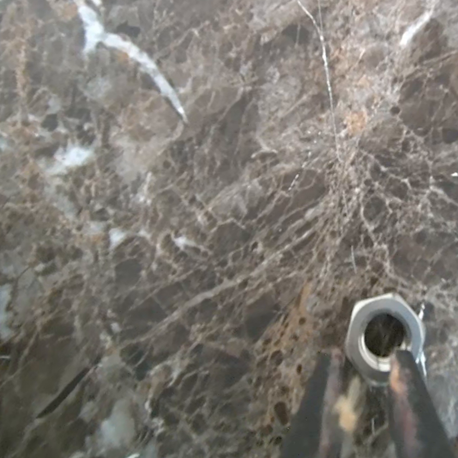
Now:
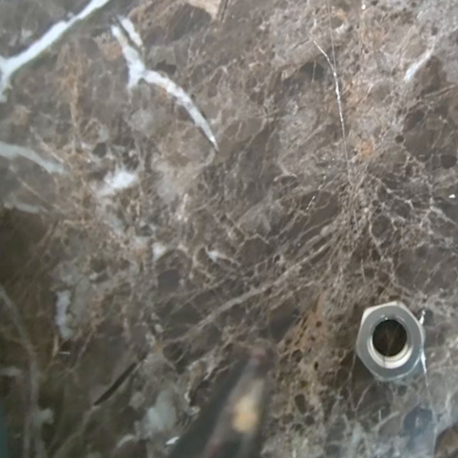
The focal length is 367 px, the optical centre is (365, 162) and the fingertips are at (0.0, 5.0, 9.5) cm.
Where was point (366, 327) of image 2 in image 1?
[357, 323]
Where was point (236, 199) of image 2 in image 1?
[208, 179]
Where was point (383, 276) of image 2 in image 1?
[377, 264]
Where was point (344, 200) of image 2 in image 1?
[332, 179]
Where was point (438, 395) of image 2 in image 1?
[440, 401]
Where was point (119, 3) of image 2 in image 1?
out of view
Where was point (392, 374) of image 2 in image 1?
[387, 377]
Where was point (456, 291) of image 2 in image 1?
out of view
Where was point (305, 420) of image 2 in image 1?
[286, 432]
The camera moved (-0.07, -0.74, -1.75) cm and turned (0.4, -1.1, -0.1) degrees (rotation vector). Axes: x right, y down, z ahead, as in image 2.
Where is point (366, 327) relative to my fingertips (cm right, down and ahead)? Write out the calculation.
In image 1: (357, 323)
Lens distortion: small
Corrected for the turn = (357, 323) rotated by (-0.4, 1.1, 0.1) degrees = (364, 326)
Parallax in x = 364 − 366 = -2 px, too small to triangulate
Depth by eye ≈ 13.0 cm
Right of the camera ≈ 0.0 cm
Down from the camera ≈ 5.5 cm
Offset = (right, down, depth) − fingertips = (0.0, 5.5, 13.0) − (0.0, 5.0, 9.5) = (0.0, 0.5, 3.5) cm
If I closed now, would that point be between the fingertips? no
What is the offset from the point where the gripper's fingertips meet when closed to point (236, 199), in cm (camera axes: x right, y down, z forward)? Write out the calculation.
In image 1: (208, 179)
Lens distortion: small
Corrected for the turn = (208, 179) rotated by (-0.4, 1.1, 0.1) degrees = (216, 181)
Parallax in x = 216 − 236 = -20 px
Pixels from centre = 216 − 365 = -149 px
Depth = (focal length × move right − pixels from centre × move ahead) ÷ parallax = (367 × (-0.07) − (-149) × (-1.75)) ÷ (-20) = (-25.69 − 260.75) ÷ (-20) = -286.44 ÷ (-20) = 14.3 cm
Right of the camera = (x − centre x) × depth ÷ focal length = (236 − 365) × 14.3 ÷ 367 = -5.0 cm
Down from the camera = (y − centre y) × depth ÷ focal length = (199 − 162) × 14.3 ÷ 367 = 1.4 cm
Offset = (right, down, depth) − fingertips = (-5.0, 1.4, 14.3) − (0.0, 5.0, 9.5) = (-5.0, -3.6, 4.8) cm
If I closed now, would that point be between the fingertips? no
